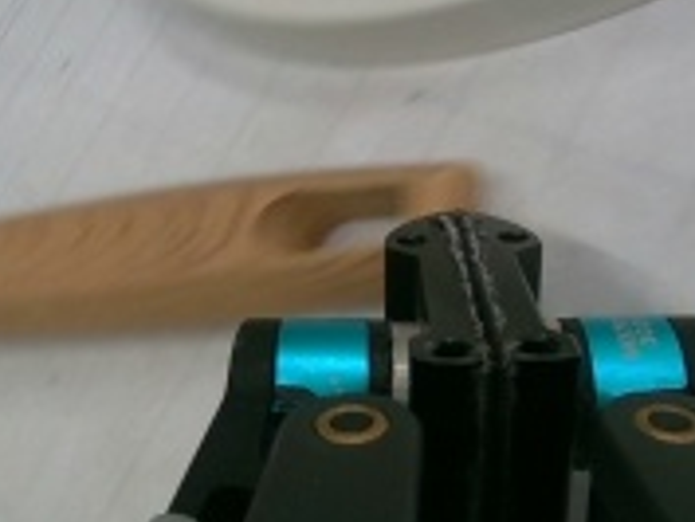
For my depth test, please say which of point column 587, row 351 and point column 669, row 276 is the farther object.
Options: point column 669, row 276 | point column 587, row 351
point column 669, row 276
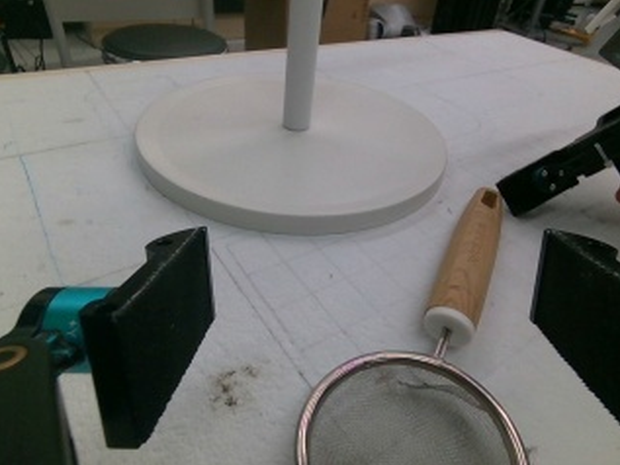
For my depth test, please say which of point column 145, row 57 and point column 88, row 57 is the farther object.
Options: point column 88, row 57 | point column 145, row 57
point column 88, row 57
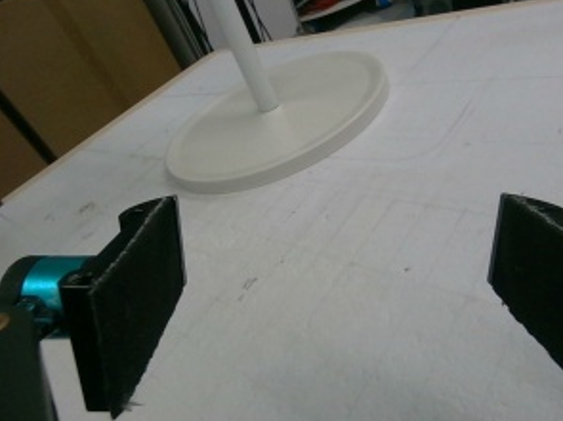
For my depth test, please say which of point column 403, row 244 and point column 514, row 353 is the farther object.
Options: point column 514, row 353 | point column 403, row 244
point column 403, row 244
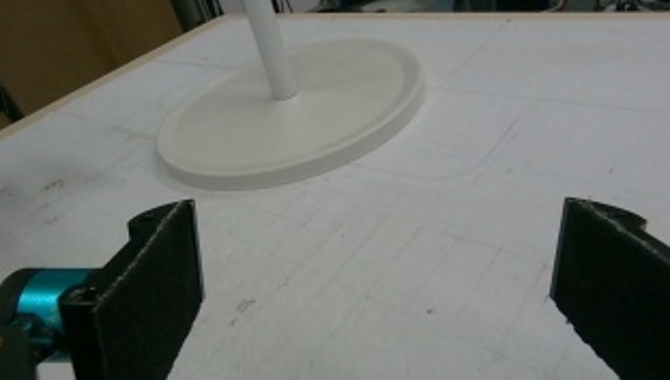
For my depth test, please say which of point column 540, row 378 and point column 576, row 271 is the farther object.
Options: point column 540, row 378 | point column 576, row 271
point column 540, row 378
